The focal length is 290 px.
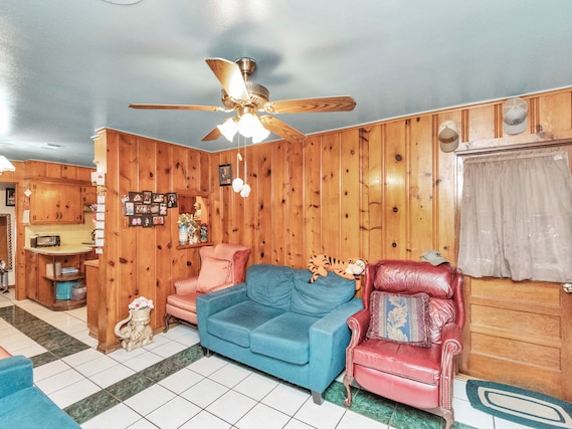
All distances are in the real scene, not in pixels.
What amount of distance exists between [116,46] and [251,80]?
2.81 feet

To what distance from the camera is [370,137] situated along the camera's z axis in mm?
3203

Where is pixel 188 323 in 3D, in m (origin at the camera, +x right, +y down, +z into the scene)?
(-1.28, 1.42, 3.73)

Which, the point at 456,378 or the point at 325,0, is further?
the point at 456,378

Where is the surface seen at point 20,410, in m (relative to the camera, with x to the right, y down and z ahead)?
(-1.45, 1.07, 1.52)

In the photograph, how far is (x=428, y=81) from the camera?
7.36 ft

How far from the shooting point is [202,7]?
4.39 feet

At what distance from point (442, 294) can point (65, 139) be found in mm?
4585

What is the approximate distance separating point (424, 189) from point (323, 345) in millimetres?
1768

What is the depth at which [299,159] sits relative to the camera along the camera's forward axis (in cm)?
367

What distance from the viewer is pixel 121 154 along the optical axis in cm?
332

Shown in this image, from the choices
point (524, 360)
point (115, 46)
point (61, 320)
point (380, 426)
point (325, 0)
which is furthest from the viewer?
point (61, 320)

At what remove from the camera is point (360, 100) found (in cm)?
259

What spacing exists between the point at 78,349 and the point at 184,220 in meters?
1.93

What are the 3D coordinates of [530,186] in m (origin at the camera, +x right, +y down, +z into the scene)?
(2.02, -0.23, 2.50)

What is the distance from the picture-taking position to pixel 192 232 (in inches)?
166

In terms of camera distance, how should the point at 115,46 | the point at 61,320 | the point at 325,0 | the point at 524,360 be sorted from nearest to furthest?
1. the point at 325,0
2. the point at 115,46
3. the point at 524,360
4. the point at 61,320

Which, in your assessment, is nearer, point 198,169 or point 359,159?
point 359,159

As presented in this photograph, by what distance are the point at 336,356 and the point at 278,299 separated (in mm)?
1016

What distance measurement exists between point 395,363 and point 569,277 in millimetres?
1563

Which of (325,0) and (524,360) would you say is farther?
(524,360)

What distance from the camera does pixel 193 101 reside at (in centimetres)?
248

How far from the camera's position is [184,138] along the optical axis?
3.69 metres
